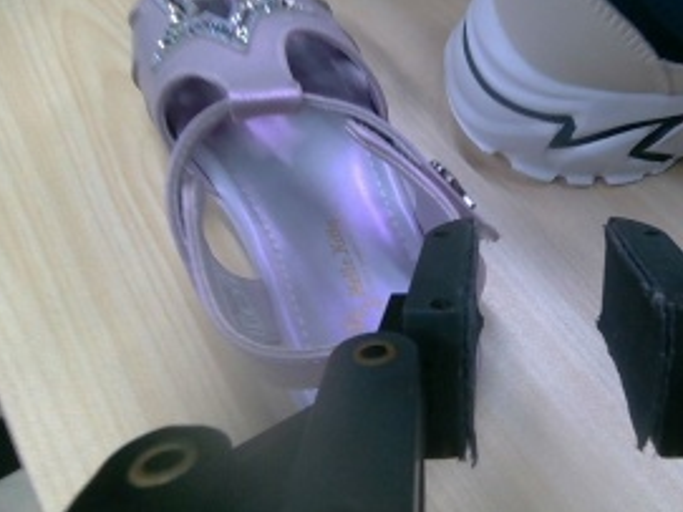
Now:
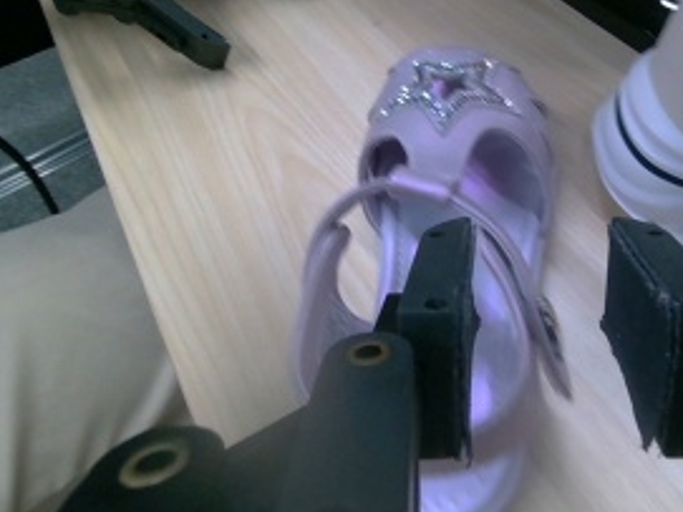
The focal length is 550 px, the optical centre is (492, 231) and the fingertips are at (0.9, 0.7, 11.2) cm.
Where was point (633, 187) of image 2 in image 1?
[478, 115]
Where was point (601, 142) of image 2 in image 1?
[450, 68]
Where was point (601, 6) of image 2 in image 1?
out of view
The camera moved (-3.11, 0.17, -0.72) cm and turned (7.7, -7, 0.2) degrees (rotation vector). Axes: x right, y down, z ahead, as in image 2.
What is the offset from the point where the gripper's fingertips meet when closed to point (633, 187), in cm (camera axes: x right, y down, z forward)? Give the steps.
In image 1: (478, 115)
Lens distortion: small
Corrected for the turn = (478, 115) rotated by (-7.7, 7, -0.2) degrees = (545, 190)
Shift in x = 545 - 633 = -88 px
Pixels from centre = 545 - 492 = 53 px
Depth = (focal length × move right - pixels from centre × move ahead) / shift = (550 × (-3.11) - 53 × (-0.72)) / (-88) = (-1710.5 - (-38.16)) / (-88) = -1672.34 / (-88) = 19.0 cm
Right of the camera = (x - centre x) × depth / focal length = (633 - 492) × 19.0 / 550 = 4.9 cm
Down from the camera = (y - centre y) × depth / focal length = (187 - 231) × 19.0 / 550 = -1.5 cm
From the fingertips = (right, down, depth) - fingertips = (4.9, -1.5, 19.0) - (0.9, 0.7, 11.2) = (4.0, -2.2, 7.8) cm
Between the fingers? no
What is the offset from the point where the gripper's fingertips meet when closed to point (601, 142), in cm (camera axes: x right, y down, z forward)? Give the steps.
In image 1: (450, 68)
Lens distortion: small
Corrected for the turn = (450, 68) rotated by (-7.7, 7, -0.2) degrees = (517, 146)
Shift in x = 517 - 601 = -84 px
Pixels from centre = 517 - 492 = 25 px
Depth = (focal length × move right - pixels from centre × move ahead) / shift = (550 × (-3.11) - 25 × (-0.72)) / (-84) = (-1710.5 - (-18)) / (-84) = -1692.5 / (-84) = 20.1 cm
Right of the camera = (x - centre x) × depth / focal length = (601 - 492) × 20.1 / 550 = 4.0 cm
Down from the camera = (y - centre y) × depth / focal length = (142 - 231) × 20.1 / 550 = -3.3 cm
From the fingertips = (right, down, depth) - fingertips = (4.0, -3.3, 20.1) - (0.9, 0.7, 11.2) = (3.1, -4.0, 8.9) cm
Between the fingers? no
